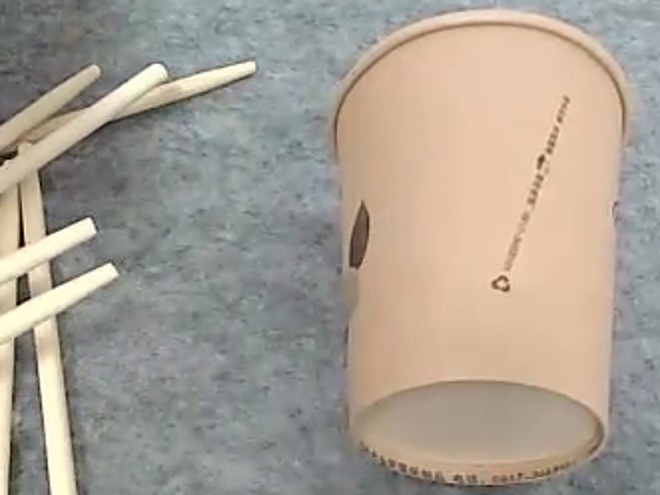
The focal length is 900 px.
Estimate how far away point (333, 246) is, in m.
0.236
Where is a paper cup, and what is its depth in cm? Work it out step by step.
Pixel: (481, 122)
Edges: (458, 481), (486, 11)
Apparent span = sqrt((486 - 458)**2 + (481 - 11)**2) = 471 px
True span ~ 9.5 cm
Distance = focal length * true span / apparent span = 900 * 9.5 / 471 = 18.2 cm
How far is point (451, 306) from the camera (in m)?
0.166
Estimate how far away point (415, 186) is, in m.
0.177
